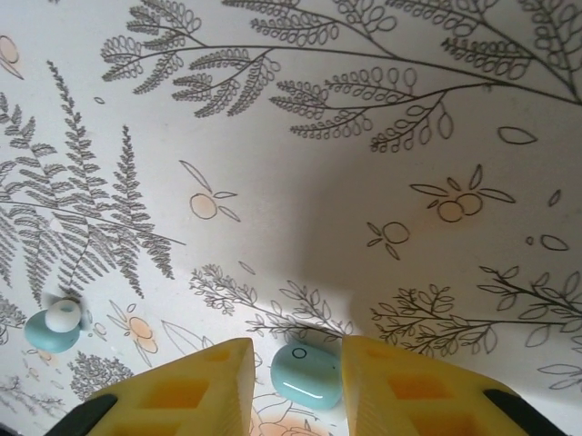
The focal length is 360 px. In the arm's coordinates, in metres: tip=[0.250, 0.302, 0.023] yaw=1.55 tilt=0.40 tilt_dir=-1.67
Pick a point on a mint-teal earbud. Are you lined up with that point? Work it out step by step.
Mint-teal earbud: pixel (306, 372)
Where the gripper would land: (312, 326)
Offset right in the picture ≈ 0.002 m
Offset up in the picture ≈ -0.007 m
Picture right, in the arm's axes = (cos(yaw), sin(yaw)) = (cos(1.55), sin(1.55)) = (0.021, 1.000)
Picture up, in the arm's axes = (-sin(yaw), cos(yaw)) = (-1.000, 0.021)
Move = offset right × picture right + offset up × picture up = 0.002 × (0.021, 1.000) + (-0.007) × (-1.000, 0.021) = (0.007, 0.002) m
Goal = tip + move = (0.250, 0.302) + (0.007, 0.002) = (0.257, 0.304) m
Length of the move = √(0.007² + 0.002²) = 0.007 m
Lined up (within 0.02 m)? 0.007 < 0.02, so yes
